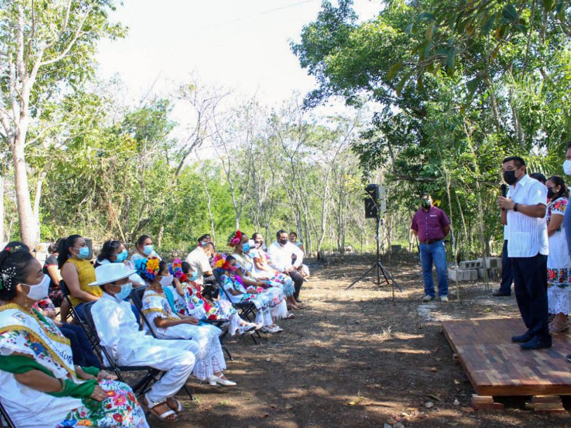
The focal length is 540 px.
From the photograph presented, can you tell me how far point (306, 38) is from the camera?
15790 millimetres

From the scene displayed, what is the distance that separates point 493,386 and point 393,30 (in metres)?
11.4

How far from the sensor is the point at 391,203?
15957 millimetres

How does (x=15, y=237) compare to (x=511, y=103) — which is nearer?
(x=511, y=103)

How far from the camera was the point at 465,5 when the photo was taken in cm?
344

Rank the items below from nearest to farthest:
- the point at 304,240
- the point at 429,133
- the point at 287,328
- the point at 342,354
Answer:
1. the point at 342,354
2. the point at 287,328
3. the point at 429,133
4. the point at 304,240

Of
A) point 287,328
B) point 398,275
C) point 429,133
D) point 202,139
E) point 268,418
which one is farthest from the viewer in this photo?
point 202,139

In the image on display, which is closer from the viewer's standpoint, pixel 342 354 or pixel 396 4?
pixel 342 354

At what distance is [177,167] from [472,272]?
41.8 ft

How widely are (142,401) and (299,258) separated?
5.58 metres

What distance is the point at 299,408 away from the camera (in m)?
3.88

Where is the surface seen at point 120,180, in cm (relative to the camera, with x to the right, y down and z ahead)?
(-552, -112, 1800)

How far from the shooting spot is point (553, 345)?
4228 mm

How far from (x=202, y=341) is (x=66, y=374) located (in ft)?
5.03

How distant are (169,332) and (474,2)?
3.24 meters

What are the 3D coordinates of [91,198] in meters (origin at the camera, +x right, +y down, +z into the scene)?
(-6.38, -0.52, 17.76)

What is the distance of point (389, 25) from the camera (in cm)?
1357

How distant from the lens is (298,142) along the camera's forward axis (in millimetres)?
19167

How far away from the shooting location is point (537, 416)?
3.33 metres

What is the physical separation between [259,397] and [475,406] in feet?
5.29

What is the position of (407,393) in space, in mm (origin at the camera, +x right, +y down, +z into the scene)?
(925, 1360, 4050)

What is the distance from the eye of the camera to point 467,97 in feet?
11.4

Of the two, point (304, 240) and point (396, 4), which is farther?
point (304, 240)
